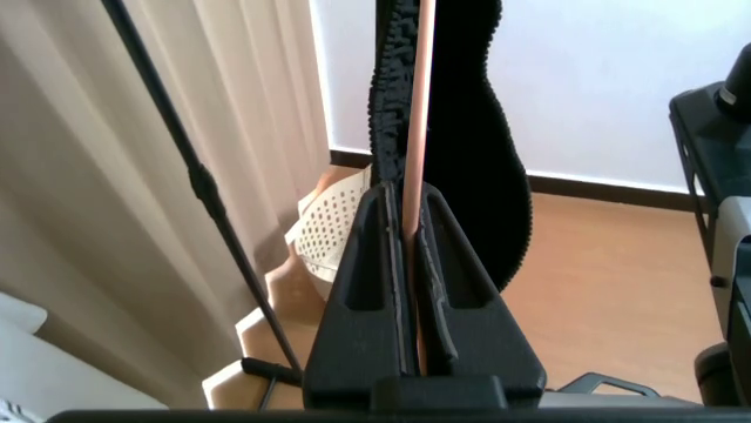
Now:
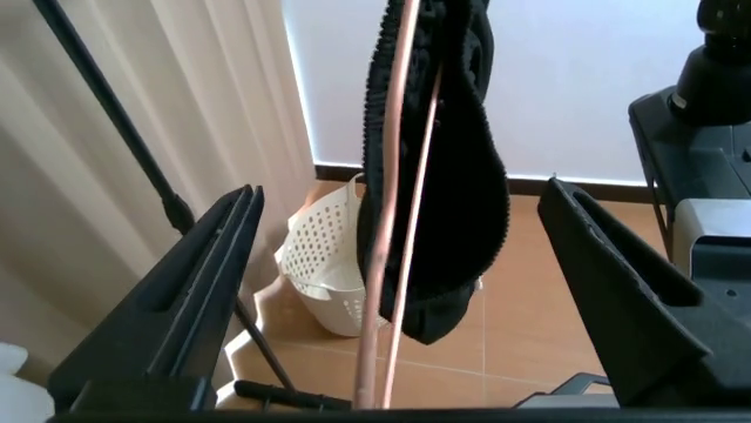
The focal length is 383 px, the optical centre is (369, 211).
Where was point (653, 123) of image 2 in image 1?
[696, 119]
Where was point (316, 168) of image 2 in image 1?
[331, 153]
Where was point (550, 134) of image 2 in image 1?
[573, 131]
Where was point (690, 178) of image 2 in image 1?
[736, 175]
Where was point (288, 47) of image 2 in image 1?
[311, 28]
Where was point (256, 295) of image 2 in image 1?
[267, 275]
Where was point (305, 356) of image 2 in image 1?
[313, 338]
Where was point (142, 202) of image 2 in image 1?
[163, 174]
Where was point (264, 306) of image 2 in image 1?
[275, 287]
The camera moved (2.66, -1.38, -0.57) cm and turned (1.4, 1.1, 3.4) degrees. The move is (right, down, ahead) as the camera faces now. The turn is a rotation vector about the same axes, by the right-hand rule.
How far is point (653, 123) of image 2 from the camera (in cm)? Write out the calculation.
In image 1: (696, 119)
Lens distortion: too large to triangulate
Depth by eye ≈ 47.3 cm
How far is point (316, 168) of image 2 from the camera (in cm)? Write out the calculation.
In image 1: (331, 153)
Lens distortion: small
Corrected for the turn = (331, 153) rotated by (-1.4, -1.1, -3.4) degrees = (321, 165)
Parallax in x = 321 - 316 = 5 px, too small to triangulate
Depth by eye ≈ 188.3 cm
